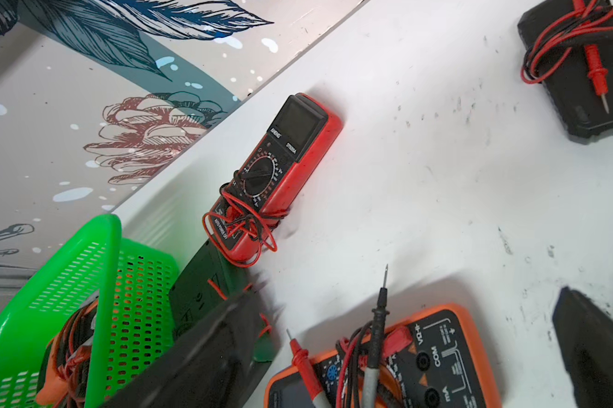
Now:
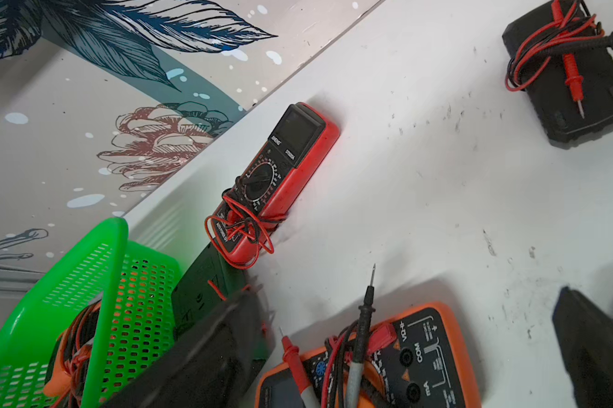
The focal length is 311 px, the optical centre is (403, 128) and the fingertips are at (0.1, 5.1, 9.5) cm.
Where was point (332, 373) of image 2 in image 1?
[346, 378]
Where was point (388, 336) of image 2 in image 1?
[403, 339]
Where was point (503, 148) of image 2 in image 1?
[518, 143]
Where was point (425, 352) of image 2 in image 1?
[443, 355]
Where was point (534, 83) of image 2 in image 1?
[553, 75]
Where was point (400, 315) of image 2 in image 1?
[414, 317]
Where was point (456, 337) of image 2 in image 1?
[474, 340]
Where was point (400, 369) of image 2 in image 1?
[416, 373]
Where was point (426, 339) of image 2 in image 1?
[444, 342]
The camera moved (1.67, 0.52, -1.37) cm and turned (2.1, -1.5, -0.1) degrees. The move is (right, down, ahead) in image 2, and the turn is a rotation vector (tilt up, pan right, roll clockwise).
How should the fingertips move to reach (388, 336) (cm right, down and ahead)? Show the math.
In image 1: (403, 339)
Lens distortion: small
Without the rotation = (403, 339) rotated by (-2.1, 1.5, 0.1) degrees = (411, 356)
Disparity in x = 411 - 388 = 23 px
Pixels from centre = 411 - 403 = 8 px
Depth = (focal length * move right - pixels from centre * move ahead) / disparity = (311 * 1.67 - 8 * (-1.37)) / 23 = (519.37 - (-10.96)) / 23 = 530.33 / 23 = 23.1 cm
Right of the camera ≈ -1.1 cm
Down from the camera ≈ 14.5 cm
Offset = (right, down, depth) - fingertips = (-1.1, 14.5, 23.1) - (0.1, 5.1, 9.5) = (-1.2, 9.4, 13.6) cm
Would closing now pinch that exact spot? no
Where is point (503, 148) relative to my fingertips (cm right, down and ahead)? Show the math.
In image 1: (518, 143)
Lens distortion: small
Without the rotation = (518, 143) rotated by (-2.1, 1.5, 0.1) degrees = (528, 155)
Disparity in x = 528 - 503 = 25 px
Pixels from centre = 528 - 403 = 125 px
Depth = (focal length * move right - pixels from centre * move ahead) / disparity = (311 * 1.67 - 125 * (-1.37)) / 25 = (519.37 - (-171.25)) / 25 = 690.62 / 25 = 27.6 cm
Right of the camera = (x - centre x) * depth / focal length = (503 - 403) * 27.6 / 311 = 8.9 cm
Down from the camera = (y - centre y) * depth / focal length = (148 - 128) * 27.6 / 311 = 1.8 cm
Offset = (right, down, depth) - fingertips = (8.9, 1.8, 27.6) - (0.1, 5.1, 9.5) = (8.8, -3.3, 18.1) cm
Would closing now pinch that exact spot? no
